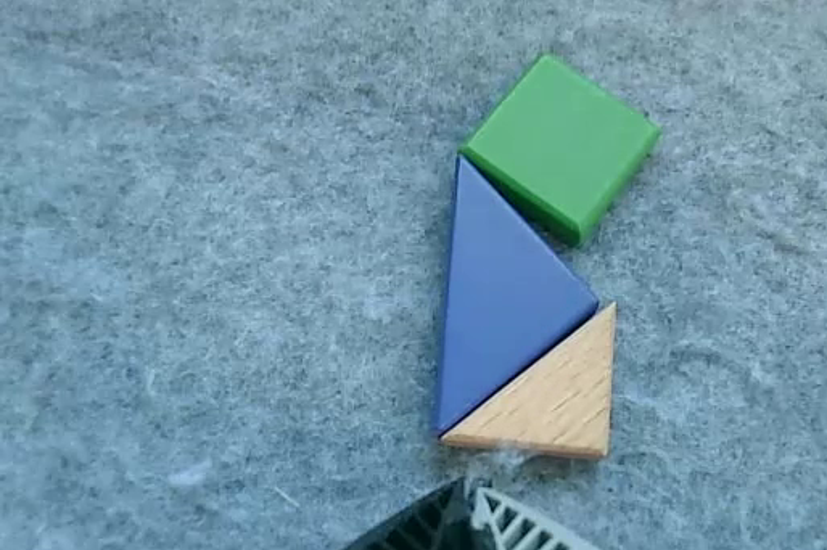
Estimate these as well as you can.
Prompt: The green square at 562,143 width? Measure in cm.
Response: Around 3.2 cm across.

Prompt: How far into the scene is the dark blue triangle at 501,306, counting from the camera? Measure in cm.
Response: 15.1 cm, roughly.

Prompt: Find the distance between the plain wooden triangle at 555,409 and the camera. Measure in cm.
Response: 14.5 cm.

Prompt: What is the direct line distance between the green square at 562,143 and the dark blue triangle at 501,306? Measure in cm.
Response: Just about 4.0 cm.

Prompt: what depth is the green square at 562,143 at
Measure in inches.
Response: It's about 6.3 in away.

